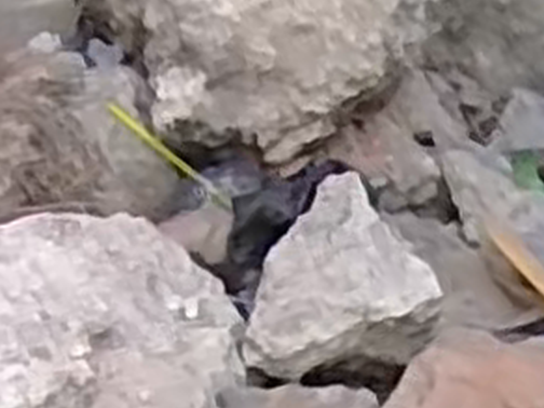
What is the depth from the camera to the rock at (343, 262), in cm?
112.6
